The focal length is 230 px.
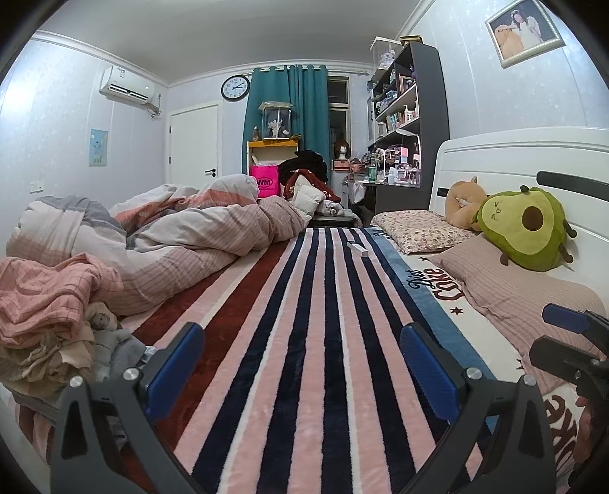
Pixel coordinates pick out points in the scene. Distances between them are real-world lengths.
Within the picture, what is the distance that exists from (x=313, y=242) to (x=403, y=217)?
1.997 feet

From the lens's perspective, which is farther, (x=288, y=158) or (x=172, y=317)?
(x=288, y=158)

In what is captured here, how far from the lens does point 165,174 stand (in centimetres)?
294.9

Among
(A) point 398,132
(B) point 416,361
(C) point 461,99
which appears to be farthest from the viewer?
(A) point 398,132

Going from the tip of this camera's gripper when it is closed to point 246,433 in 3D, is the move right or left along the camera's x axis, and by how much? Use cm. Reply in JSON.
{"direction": "left", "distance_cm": 7.0}

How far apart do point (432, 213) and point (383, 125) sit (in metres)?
1.380

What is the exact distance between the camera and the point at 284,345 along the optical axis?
405 millimetres

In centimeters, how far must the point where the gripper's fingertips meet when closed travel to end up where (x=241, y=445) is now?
21.6

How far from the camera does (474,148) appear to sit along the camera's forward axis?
913 mm

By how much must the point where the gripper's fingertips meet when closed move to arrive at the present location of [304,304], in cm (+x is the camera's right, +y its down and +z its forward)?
(0.5, 8.3, 42.4)

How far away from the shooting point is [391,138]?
6.643 ft

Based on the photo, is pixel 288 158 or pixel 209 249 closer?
pixel 209 249

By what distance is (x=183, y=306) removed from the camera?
505 millimetres

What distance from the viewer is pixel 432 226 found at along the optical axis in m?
0.995

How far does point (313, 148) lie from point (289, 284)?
252.8 centimetres

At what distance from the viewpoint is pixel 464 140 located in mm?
993

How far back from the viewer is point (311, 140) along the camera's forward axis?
8.904 ft

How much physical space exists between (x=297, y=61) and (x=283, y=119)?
3.266 feet

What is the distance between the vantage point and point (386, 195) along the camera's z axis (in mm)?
1463

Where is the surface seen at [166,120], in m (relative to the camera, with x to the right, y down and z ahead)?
(-2.081, -2.074, 2.683)

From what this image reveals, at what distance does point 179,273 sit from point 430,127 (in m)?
1.722

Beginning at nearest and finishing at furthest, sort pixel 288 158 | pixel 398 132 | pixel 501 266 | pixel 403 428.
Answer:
pixel 403 428, pixel 501 266, pixel 398 132, pixel 288 158

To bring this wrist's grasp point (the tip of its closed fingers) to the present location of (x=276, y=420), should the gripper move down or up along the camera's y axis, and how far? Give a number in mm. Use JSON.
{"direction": "down", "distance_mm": 178}

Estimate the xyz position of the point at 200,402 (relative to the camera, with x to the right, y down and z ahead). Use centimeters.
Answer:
(-14.4, 20.7, 25.7)

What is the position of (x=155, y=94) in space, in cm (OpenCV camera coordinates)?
(-212.7, -233.6, 226.1)

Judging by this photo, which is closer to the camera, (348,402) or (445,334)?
(348,402)

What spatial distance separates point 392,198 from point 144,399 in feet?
5.301
